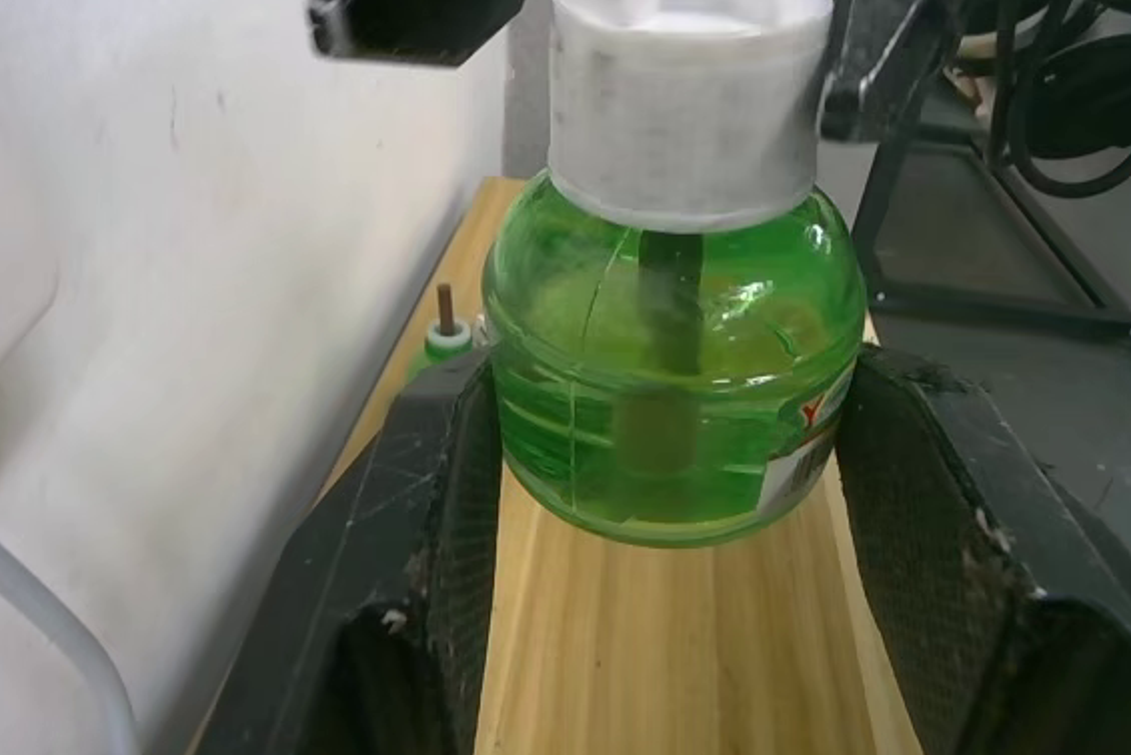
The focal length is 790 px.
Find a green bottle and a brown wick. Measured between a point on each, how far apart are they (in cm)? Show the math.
Green bottle: pixel (673, 369), depth: about 7.6 cm
Brown wick: pixel (443, 289), depth: about 38.1 cm
Offset across the image: about 8.1 cm
Depth offset = 38.1 - 7.6 = 30.5 cm
Total distance = sqrt(offset across the image^2 + depth offset^2) = sqrt(8.1^2 + 30.5^2) = 31.6 cm
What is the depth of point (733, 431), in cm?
8.0
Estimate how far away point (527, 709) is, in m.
0.278
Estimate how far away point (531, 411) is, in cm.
8.5
